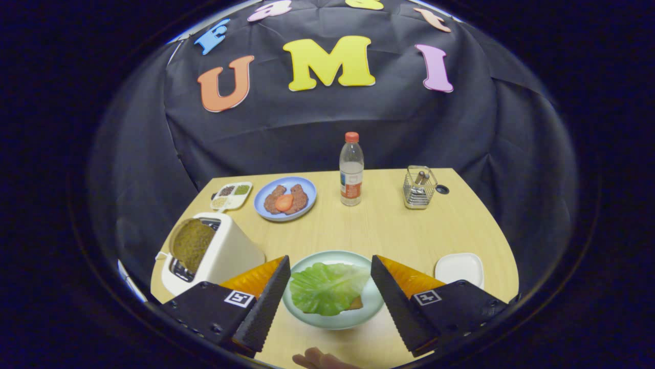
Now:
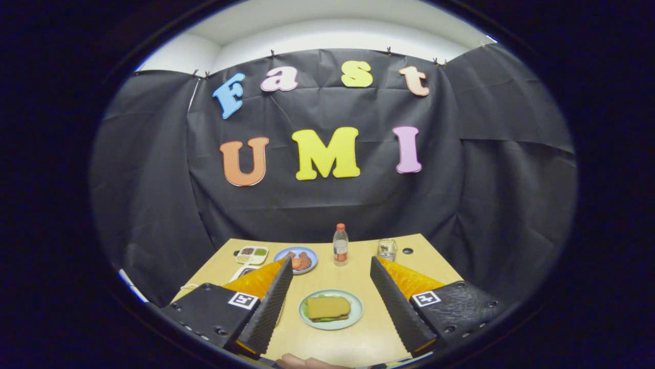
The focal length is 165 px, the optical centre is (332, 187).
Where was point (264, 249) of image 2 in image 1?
[247, 186]
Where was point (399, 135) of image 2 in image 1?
[423, 51]
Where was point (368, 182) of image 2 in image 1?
[387, 93]
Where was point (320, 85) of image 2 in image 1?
[319, 6]
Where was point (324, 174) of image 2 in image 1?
[327, 82]
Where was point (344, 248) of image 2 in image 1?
[357, 176]
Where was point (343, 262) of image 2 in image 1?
[355, 200]
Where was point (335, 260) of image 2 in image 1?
[343, 195]
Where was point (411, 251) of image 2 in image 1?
[446, 190]
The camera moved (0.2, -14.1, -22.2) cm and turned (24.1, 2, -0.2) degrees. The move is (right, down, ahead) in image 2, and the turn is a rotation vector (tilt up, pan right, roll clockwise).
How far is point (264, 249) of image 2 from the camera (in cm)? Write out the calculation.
In image 1: (247, 186)
Lens distortion: too large to triangulate
Estimated depth ≈ 73.6 cm
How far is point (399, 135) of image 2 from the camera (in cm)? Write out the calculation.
In image 1: (423, 51)
Lens distortion: too large to triangulate
Estimated depth ≈ 83.9 cm
